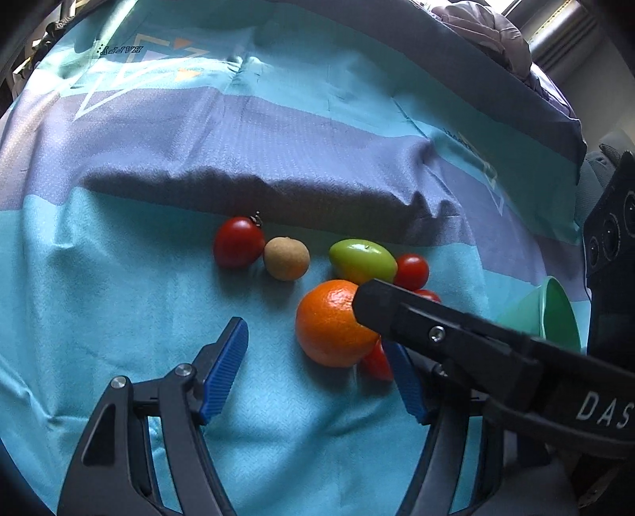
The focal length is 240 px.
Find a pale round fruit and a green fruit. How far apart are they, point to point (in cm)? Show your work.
Pale round fruit: at (287, 258), depth: about 13.2 cm
Green fruit: at (358, 260), depth: about 14.0 cm
Difference in the image plane: about 4.0 cm
Depth difference = 14.0 - 13.2 = 0.8 cm
Total distance = sqrt(difference in the image plane^2 + depth difference^2) = sqrt(4.0^2 + 0.8^2) = 4.1 cm
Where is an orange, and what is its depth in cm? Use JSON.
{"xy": [329, 334], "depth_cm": 10.7}
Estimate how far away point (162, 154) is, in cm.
12.8
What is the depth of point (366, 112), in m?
0.26
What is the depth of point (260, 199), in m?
0.14
